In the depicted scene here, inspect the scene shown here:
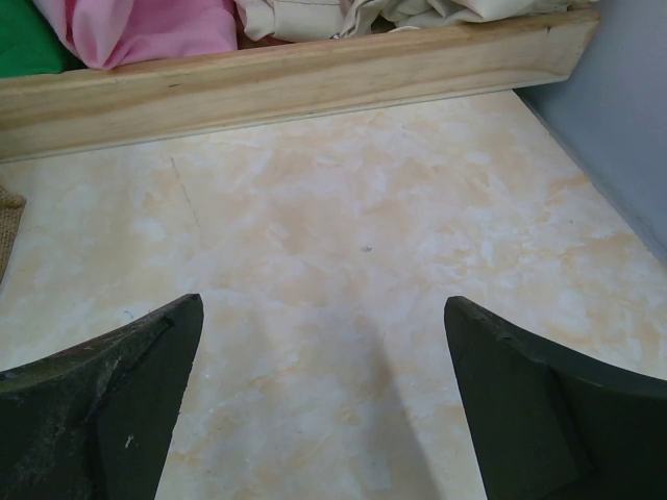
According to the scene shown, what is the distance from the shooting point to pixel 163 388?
119mm

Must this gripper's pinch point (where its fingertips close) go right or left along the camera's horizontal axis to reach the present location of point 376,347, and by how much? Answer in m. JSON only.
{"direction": "right", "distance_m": 0.026}

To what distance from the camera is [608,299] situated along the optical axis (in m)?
0.231

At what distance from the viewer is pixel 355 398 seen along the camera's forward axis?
19.9 centimetres

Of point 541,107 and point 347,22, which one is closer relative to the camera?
point 347,22

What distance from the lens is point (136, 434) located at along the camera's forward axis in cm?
10.3

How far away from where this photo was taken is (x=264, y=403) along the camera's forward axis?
0.196 metres

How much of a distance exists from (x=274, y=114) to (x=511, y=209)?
6.99 inches

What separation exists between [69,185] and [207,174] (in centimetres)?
9.1

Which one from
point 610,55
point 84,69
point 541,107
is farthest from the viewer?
point 541,107

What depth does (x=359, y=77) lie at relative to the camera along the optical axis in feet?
0.950

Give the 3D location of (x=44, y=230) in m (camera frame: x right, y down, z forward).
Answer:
(-0.177, -0.014, 0.248)

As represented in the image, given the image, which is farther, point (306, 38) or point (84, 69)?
point (306, 38)

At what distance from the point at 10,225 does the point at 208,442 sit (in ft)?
0.597

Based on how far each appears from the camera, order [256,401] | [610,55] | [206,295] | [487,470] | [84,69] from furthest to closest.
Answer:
[610,55], [84,69], [206,295], [256,401], [487,470]

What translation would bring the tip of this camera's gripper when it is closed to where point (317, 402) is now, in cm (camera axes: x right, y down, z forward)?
(-0.4, 5.2, 4.8)

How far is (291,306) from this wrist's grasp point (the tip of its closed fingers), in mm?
78

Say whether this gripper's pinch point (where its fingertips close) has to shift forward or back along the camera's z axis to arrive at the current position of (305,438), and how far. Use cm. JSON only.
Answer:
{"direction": "forward", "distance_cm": 3.9}

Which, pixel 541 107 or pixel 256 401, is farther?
pixel 541 107

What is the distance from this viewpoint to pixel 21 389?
2.83 inches

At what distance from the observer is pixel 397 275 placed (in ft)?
0.775

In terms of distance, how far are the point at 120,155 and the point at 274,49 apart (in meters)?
0.129

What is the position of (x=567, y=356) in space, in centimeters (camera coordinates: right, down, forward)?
(5.2, 2.3, 9.0)

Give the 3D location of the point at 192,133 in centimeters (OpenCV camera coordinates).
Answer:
(-10.2, -8.6, 29.4)

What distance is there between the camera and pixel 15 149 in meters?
0.269

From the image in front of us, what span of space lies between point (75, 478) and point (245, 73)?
0.248 m

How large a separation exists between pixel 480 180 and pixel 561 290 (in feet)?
0.291
